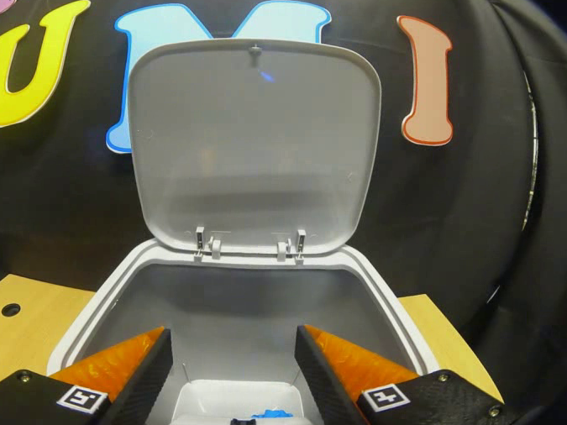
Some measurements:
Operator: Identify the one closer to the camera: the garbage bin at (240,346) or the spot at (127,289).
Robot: spot at (127,289)
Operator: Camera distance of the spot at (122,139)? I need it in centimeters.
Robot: 33.4
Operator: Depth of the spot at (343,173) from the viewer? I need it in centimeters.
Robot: 20.8
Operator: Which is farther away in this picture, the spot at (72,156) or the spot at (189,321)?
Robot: spot at (72,156)
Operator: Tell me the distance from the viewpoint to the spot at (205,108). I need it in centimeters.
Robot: 17.1
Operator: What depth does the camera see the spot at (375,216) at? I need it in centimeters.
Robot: 47.3
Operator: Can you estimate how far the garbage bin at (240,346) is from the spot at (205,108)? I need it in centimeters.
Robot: 30.0
